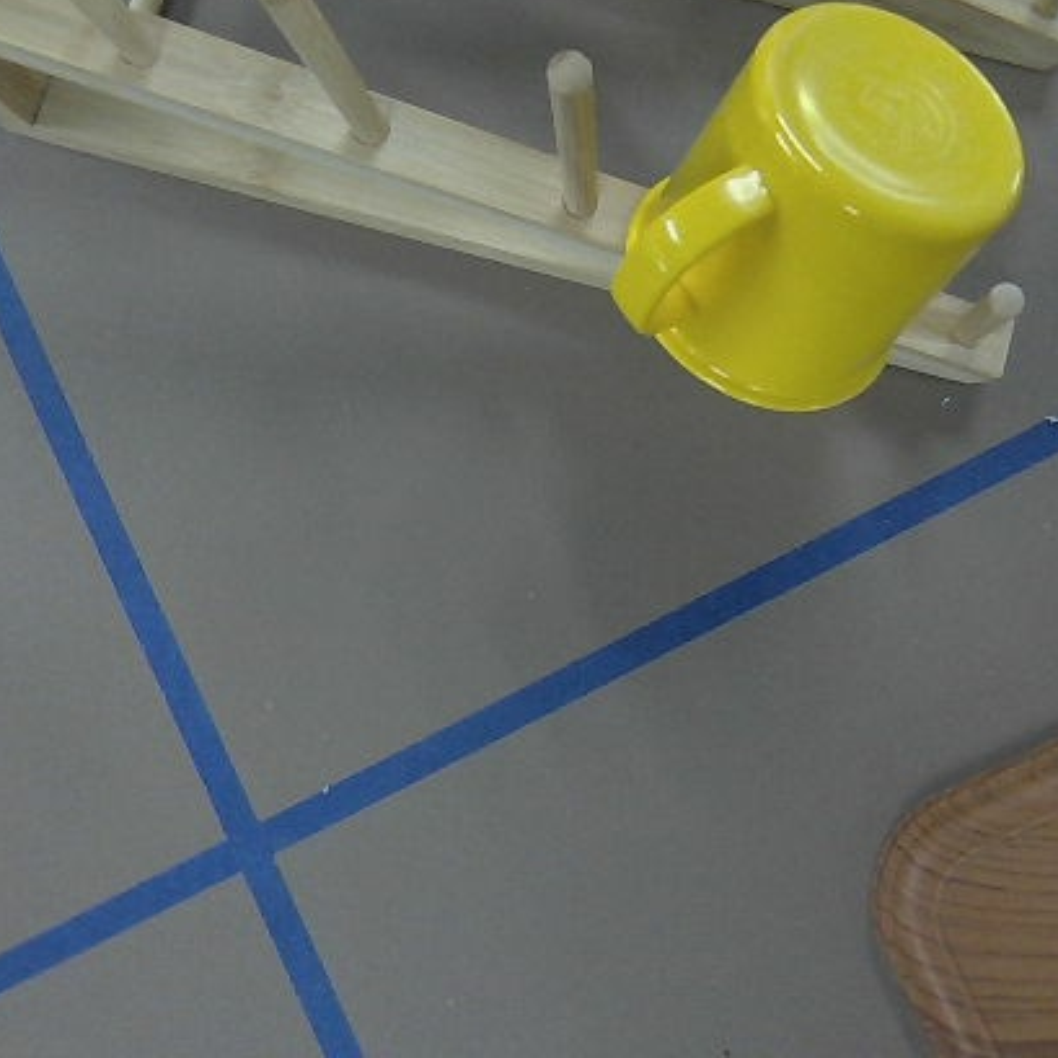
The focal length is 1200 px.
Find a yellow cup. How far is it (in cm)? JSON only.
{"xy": [823, 203], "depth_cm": 24.6}
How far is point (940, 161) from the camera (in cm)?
25.4
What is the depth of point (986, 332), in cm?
31.8
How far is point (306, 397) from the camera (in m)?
0.362
